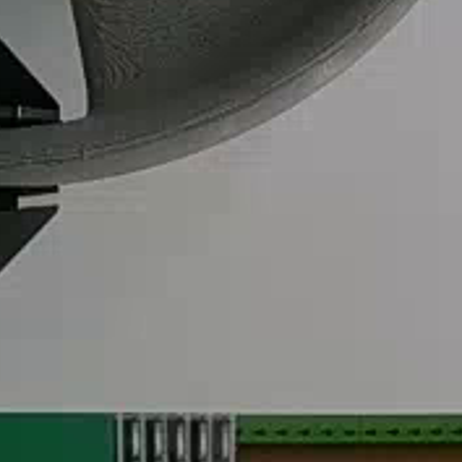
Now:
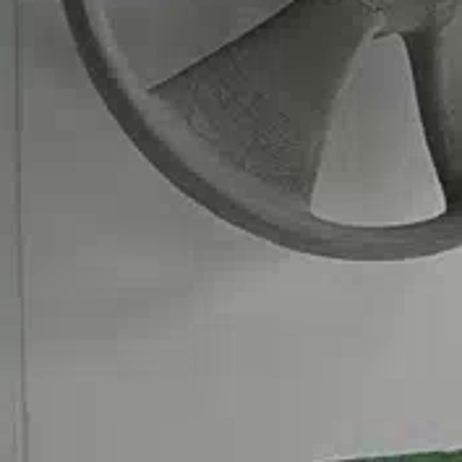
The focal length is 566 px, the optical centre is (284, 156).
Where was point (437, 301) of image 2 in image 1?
[238, 234]
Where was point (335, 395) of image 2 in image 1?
[100, 338]
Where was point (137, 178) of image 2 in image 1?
out of view
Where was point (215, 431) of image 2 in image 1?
out of view
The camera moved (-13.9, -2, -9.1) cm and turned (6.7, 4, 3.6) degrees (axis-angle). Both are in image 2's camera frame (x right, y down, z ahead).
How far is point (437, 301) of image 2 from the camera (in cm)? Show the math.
Same point in image 1: (238, 234)
Lens distortion: small
Corrected for the turn = (238, 234) rotated by (-6.7, -4, -3.6) degrees = (204, 308)
Disparity in x = 204 − 437 = -233 px
Pixels from centre = 204 − 284 = -80 px
Depth = (focal length × move right − pixels from centre × move ahead) ÷ disparity = (566 × (-13.9) − (-80) × (-9.1)) ÷ (-233) = (-7867.4 − 728) ÷ (-233) = -8595.4 ÷ (-233) = 36.9 cm
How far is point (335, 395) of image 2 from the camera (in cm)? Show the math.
Same point in image 1: (100, 338)
Lens distortion: small
Corrected for the turn = (100, 338) rotated by (-6.7, -4, -3.6) degrees = (60, 434)
Disparity in x = 60 − 335 = -275 px
Pixels from centre = 60 − 284 = -224 px
Depth = (focal length × move right − pixels from centre × move ahead) ÷ disparity = (566 × (-13.9) − (-224) × (-9.1)) ÷ (-275) = (-7867.4 − 2038.4) ÷ (-275) = -9905.8 ÷ (-275) = 36.0 cm
